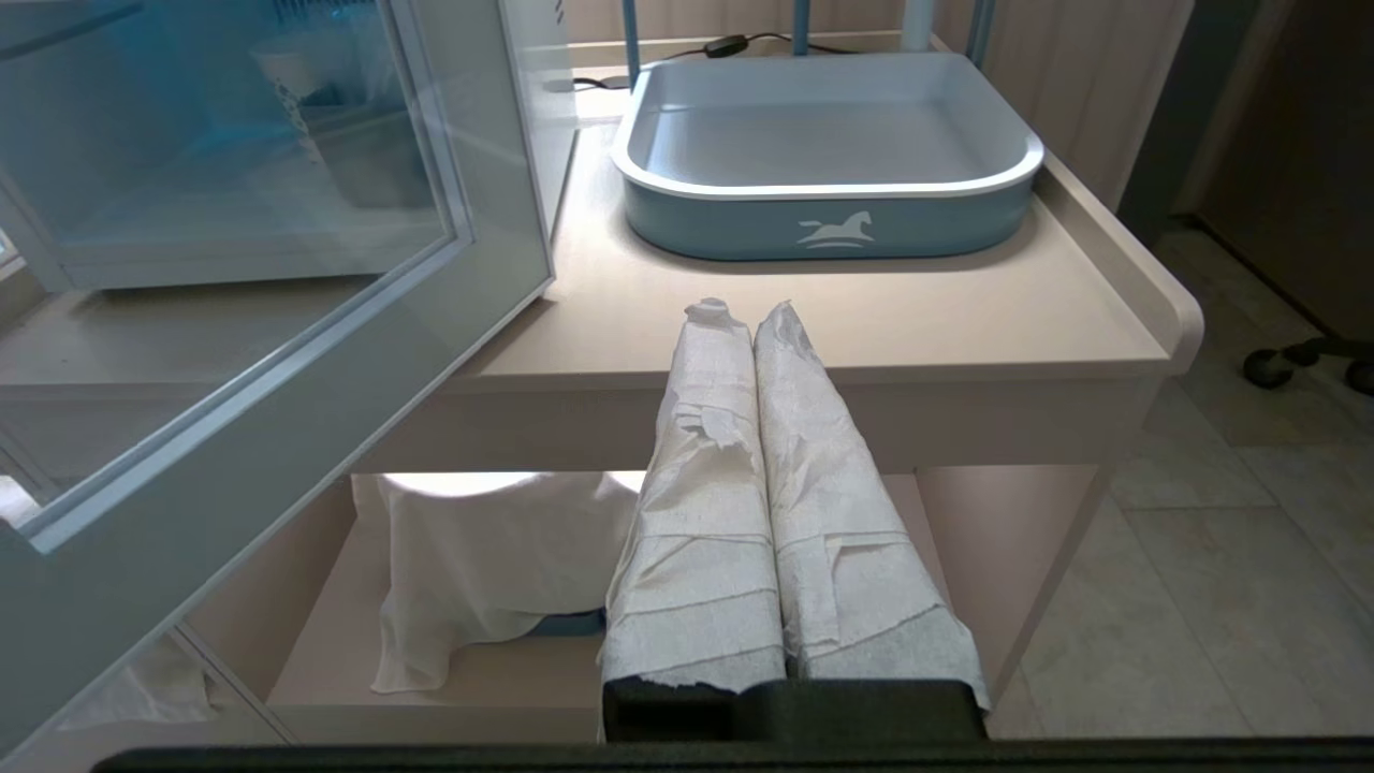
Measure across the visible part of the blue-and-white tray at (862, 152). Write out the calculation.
True span ≈ 33.6 cm
Endpoints: (622, 176), (1036, 136)
Span in pixels = √((1036 - 622)² + (176 - 136)²) = 416 px
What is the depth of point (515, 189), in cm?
45.3
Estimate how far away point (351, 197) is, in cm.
51.9
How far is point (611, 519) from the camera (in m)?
0.717
